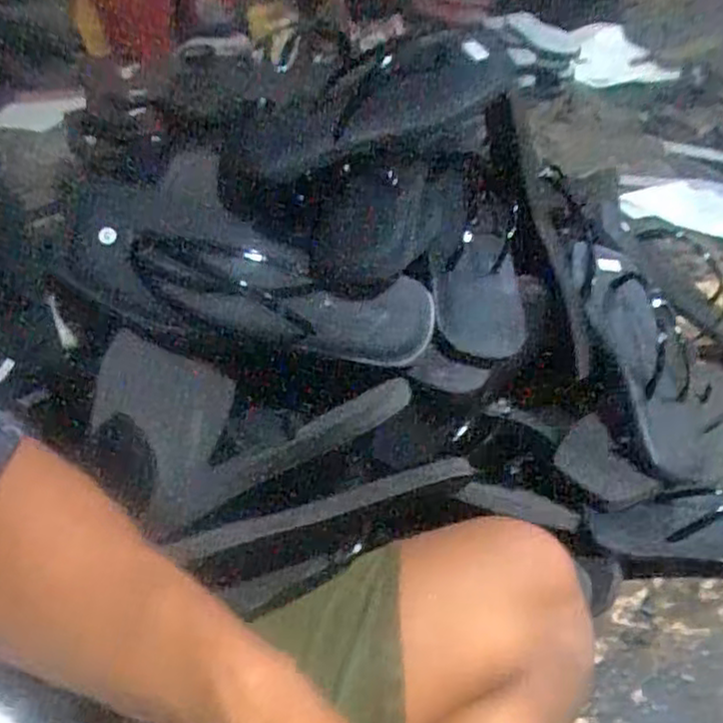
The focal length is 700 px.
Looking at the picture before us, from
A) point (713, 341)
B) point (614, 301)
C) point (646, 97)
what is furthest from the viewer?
point (646, 97)

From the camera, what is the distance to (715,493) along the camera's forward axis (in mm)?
565

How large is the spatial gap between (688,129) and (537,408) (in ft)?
3.556

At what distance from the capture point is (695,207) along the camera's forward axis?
1098mm

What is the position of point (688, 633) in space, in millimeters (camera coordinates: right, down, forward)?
(266, 221, 566)

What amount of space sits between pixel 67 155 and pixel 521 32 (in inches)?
47.78

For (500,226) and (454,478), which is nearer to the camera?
(454,478)

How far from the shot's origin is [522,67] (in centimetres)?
130.0

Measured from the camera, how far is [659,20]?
2027 millimetres

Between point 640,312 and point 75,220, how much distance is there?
1.548 feet

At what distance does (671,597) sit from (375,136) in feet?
1.480

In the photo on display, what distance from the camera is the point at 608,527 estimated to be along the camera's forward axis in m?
0.564

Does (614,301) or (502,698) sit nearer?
(502,698)

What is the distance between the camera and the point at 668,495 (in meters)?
0.569

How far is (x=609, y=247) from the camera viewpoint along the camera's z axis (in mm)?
697

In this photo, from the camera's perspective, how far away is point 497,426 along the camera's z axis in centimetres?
58.0

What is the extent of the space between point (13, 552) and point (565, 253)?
0.527 metres

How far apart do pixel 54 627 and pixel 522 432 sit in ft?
1.296

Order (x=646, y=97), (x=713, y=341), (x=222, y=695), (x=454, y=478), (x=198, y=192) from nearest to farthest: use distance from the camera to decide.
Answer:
(x=222, y=695) < (x=454, y=478) < (x=198, y=192) < (x=713, y=341) < (x=646, y=97)

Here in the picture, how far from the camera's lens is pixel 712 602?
58.5 centimetres

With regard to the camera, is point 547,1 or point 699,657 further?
point 547,1

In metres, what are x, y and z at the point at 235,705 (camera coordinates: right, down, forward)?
(-0.042, 0.115, 0.233)

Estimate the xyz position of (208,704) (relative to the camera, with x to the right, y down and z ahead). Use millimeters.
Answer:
(-52, 117, 237)
